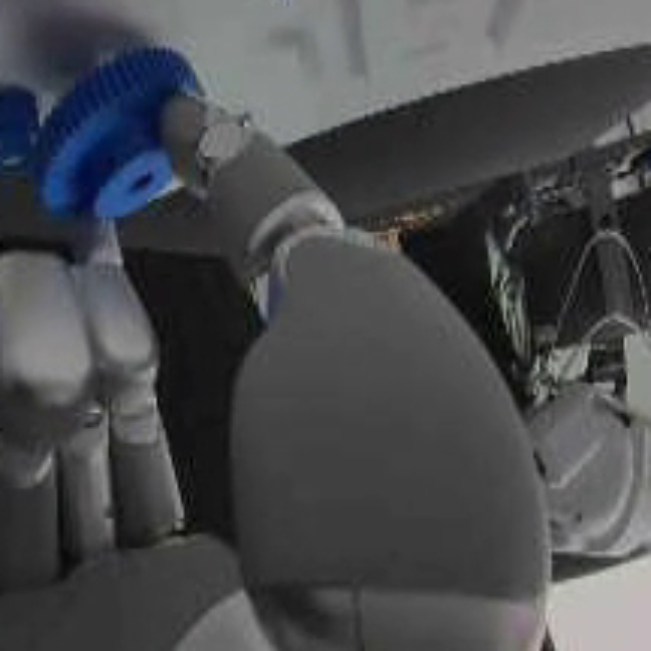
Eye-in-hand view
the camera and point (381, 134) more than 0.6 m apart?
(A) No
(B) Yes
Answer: A
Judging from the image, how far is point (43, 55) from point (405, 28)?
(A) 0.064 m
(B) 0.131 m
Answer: B
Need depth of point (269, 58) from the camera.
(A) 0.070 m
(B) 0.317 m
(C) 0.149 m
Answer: C
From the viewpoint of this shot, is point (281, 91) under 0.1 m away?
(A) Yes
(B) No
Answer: B
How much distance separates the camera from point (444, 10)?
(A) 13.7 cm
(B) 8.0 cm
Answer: A
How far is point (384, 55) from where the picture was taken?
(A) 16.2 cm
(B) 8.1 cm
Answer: A
